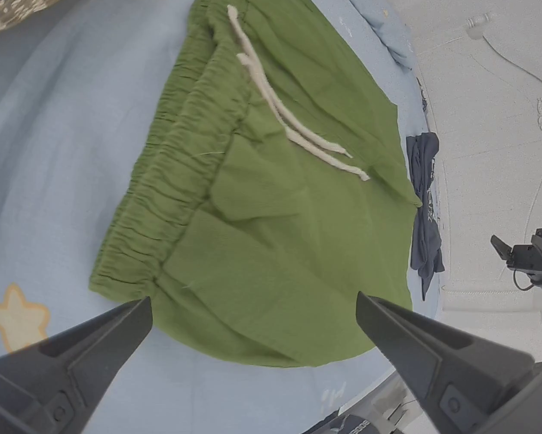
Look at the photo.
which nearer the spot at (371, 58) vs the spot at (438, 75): The spot at (371, 58).
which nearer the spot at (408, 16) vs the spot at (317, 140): The spot at (317, 140).
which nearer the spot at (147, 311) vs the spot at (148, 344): The spot at (147, 311).
